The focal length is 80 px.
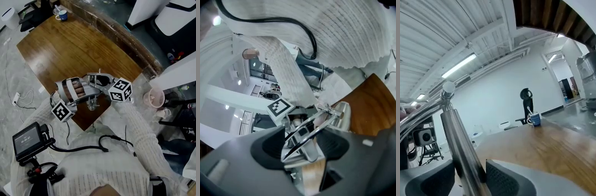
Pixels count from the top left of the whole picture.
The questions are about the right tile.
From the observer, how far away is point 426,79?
77.36 inches

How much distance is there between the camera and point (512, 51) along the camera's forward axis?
9.537 feet

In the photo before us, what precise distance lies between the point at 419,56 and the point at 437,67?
21.68 inches

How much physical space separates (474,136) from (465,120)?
970 mm

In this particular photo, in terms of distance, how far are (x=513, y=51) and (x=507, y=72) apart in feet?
2.443

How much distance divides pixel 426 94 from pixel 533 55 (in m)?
4.545

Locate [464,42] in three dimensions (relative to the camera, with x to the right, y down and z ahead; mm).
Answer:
(-694, -1372, 1800)

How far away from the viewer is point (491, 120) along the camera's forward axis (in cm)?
309.7

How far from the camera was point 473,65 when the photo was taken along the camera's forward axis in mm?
2966

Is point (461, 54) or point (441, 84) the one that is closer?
point (461, 54)

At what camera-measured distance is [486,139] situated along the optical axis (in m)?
0.704

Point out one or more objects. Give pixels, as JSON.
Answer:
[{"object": "upright lamp stem", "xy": [462, 146]}, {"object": "ball joint", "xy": [448, 88]}]

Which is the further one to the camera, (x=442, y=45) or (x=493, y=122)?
(x=493, y=122)

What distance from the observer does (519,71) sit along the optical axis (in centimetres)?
321.4

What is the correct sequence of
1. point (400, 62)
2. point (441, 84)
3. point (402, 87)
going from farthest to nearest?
1. point (441, 84)
2. point (402, 87)
3. point (400, 62)

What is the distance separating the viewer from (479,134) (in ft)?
8.552

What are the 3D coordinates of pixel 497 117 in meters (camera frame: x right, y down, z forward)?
(-0.005, 0.687, 3.087)

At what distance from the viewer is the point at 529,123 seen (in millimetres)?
740
